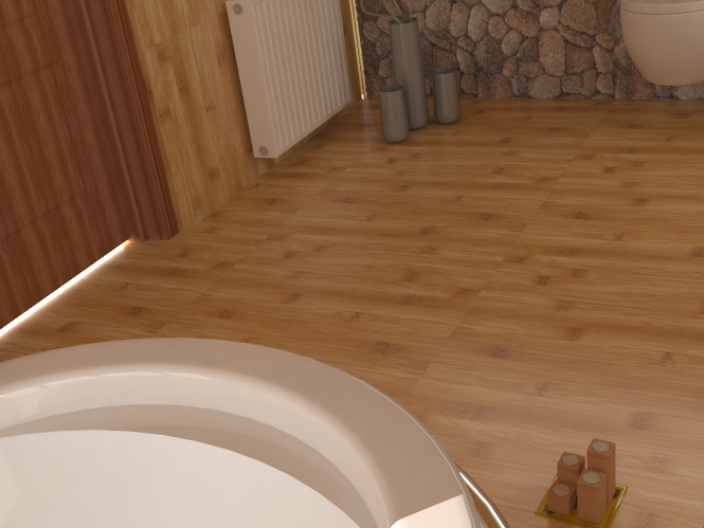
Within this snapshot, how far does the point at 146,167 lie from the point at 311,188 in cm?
66

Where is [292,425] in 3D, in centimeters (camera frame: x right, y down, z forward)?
(-7, 19, 110)

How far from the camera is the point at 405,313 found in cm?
262

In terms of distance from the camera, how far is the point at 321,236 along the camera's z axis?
10.3 ft

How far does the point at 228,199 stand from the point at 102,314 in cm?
87

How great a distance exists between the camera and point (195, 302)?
9.33ft

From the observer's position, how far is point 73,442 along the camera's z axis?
123 centimetres

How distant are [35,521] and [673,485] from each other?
124cm

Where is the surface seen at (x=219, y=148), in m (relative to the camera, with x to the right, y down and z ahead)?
(-0.49, -0.43, 3.48)

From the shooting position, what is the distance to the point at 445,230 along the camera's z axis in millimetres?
3071

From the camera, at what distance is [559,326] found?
2.46 meters

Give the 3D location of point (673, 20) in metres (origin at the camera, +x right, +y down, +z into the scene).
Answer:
(1.09, -0.82, 3.24)

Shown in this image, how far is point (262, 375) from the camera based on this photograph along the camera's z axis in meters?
1.14

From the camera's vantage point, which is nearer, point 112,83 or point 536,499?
point 536,499

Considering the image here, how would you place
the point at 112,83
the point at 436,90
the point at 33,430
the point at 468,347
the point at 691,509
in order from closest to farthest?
the point at 33,430
the point at 691,509
the point at 468,347
the point at 112,83
the point at 436,90

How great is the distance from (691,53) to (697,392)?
1.63 meters

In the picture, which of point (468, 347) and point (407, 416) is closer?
point (407, 416)

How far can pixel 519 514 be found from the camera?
1.85 meters

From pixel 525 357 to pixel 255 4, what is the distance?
5.72ft

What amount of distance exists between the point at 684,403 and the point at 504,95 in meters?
2.32

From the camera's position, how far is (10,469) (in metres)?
1.22

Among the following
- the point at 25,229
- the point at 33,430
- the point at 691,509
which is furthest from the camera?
the point at 25,229

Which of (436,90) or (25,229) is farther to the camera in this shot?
(436,90)
